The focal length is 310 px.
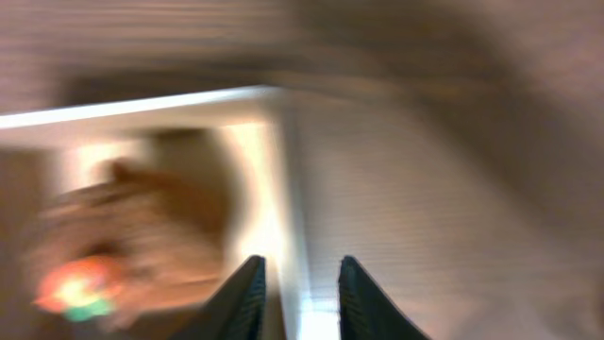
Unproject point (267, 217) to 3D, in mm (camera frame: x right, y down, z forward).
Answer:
(-26, 40, 252)

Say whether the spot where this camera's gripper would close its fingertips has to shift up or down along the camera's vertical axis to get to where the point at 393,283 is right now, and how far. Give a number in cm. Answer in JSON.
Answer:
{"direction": "down", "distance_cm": 6.3}

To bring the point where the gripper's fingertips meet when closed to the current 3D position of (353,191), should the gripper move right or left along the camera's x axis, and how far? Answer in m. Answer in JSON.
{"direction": "right", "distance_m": 0.046}

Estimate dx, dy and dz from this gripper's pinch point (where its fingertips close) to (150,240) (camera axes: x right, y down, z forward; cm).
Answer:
(-9.0, 0.9, 9.0)

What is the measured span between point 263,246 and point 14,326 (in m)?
0.17

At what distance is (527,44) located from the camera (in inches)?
10.61

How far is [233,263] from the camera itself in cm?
24.9

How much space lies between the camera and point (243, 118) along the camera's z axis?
0.25 meters

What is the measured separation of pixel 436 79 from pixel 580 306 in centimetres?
23.7

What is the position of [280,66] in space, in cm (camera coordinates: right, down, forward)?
(-1.5, -8.5, 25.6)

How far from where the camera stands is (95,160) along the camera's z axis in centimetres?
24.5

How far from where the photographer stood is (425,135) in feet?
0.86

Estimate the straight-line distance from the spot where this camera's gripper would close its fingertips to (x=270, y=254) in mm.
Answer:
162

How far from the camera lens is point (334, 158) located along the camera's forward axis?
258 mm

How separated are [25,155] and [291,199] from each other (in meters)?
0.20

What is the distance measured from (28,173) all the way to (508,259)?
395 mm

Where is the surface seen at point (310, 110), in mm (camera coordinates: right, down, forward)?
(9, -48, 257)

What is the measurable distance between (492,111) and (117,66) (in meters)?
0.32

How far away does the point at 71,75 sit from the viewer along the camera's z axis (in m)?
0.25

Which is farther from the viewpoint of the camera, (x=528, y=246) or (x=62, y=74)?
(x=528, y=246)

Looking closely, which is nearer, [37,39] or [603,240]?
[37,39]

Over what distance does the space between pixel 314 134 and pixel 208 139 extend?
88mm

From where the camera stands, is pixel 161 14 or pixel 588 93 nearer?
pixel 161 14

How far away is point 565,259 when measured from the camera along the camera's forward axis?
26.8 centimetres

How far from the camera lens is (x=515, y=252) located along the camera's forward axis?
0.27 metres
